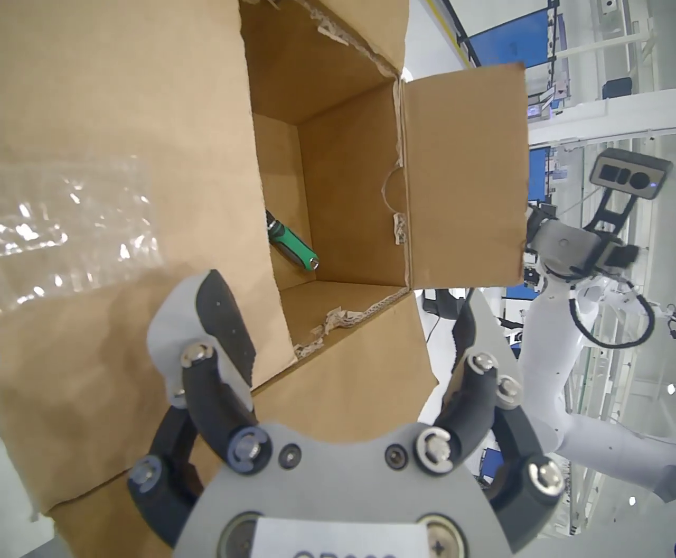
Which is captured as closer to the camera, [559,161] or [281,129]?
[281,129]

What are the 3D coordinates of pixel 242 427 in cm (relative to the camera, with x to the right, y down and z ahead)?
(-2.7, 3.9, 6.5)

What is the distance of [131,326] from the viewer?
0.096 metres

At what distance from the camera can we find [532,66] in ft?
11.335

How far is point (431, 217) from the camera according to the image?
0.941ft

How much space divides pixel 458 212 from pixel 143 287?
28.2 cm

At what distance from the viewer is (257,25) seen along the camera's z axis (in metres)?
0.162

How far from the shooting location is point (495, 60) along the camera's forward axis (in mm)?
3343

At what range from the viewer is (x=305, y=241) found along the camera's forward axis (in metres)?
0.374

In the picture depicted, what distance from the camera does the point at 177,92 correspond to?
0.333 feet

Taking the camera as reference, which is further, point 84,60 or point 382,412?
point 382,412

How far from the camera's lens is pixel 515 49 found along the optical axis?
3.094 metres

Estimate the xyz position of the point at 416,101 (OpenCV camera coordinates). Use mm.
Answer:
(74, -186, 258)

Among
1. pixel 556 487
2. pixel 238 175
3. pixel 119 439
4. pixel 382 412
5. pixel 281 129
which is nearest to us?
pixel 556 487

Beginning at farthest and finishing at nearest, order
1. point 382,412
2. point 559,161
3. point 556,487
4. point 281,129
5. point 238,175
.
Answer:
point 559,161 > point 281,129 > point 382,412 > point 238,175 > point 556,487

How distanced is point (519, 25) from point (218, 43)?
435.3 centimetres

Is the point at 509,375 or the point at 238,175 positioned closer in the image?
the point at 509,375

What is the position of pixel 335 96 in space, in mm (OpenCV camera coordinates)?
(-11, -202, 274)

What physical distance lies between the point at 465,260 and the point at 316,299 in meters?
0.176

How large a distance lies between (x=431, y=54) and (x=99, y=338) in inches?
132.26

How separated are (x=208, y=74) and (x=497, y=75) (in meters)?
0.258

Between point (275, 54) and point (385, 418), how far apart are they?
0.326 metres

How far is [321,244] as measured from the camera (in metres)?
0.371
